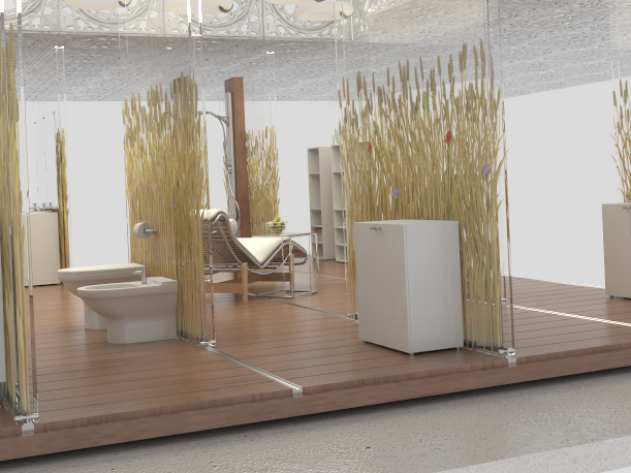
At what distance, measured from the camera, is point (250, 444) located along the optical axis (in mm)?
4077

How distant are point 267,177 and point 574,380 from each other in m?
6.45

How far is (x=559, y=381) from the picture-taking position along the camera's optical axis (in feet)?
16.7

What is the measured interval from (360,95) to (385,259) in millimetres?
1420

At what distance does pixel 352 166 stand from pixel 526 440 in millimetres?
2796

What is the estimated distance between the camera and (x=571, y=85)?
729 inches

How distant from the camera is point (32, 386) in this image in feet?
12.8

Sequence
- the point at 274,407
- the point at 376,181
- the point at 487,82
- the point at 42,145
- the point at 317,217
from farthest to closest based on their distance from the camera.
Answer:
the point at 317,217
the point at 42,145
the point at 376,181
the point at 487,82
the point at 274,407

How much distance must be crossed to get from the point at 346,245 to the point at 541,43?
725 centimetres

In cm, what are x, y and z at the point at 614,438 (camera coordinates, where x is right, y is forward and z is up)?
(127, 398, -85)

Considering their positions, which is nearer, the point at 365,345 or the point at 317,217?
the point at 365,345

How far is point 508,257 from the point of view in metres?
4.95

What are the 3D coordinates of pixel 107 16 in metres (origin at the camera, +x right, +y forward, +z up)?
(-2.37, 10.29, 2.52)

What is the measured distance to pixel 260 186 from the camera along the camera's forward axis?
1128 centimetres

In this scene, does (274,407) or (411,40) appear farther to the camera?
(411,40)

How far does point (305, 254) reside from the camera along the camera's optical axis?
8904 millimetres

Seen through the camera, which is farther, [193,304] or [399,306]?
[193,304]

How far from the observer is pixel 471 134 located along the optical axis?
5.06 m

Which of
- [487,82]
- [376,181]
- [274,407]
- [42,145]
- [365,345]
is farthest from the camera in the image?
[42,145]

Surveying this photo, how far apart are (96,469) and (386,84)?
10.3ft

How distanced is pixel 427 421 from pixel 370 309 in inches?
48.2

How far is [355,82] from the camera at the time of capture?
6233 millimetres

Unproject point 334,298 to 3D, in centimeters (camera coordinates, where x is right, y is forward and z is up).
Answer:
(16, 782, -53)
